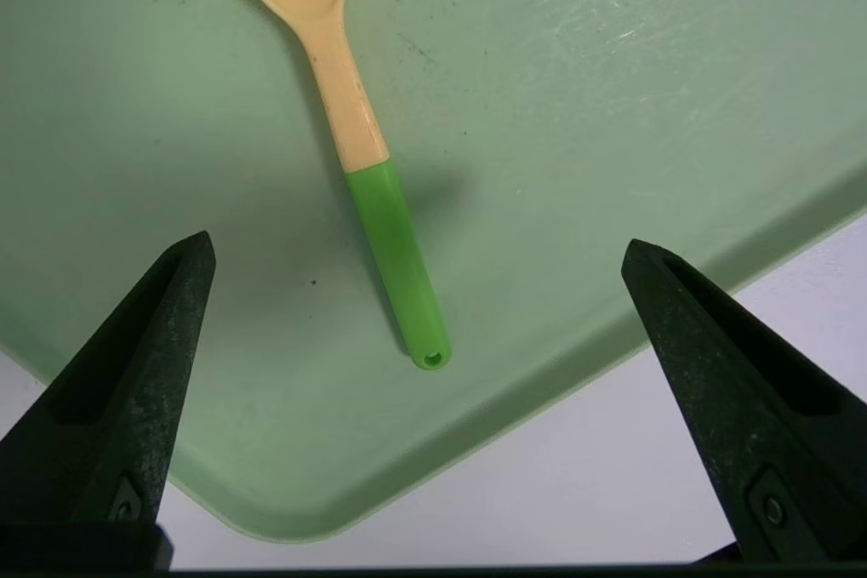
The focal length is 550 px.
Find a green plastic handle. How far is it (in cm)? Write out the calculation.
Position in the image: (374, 183)
Endpoints: (380, 274), (423, 261)
Apparent size = √((423 - 380)² + (274 - 261)²) = 45 px
True size ≈ 1.4 cm
Depth = focal length × true size / apparent size = 550 × 1.4 / 45 = 17.1 cm
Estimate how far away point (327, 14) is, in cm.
14.1
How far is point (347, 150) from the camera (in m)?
0.15
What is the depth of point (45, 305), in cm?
18.2
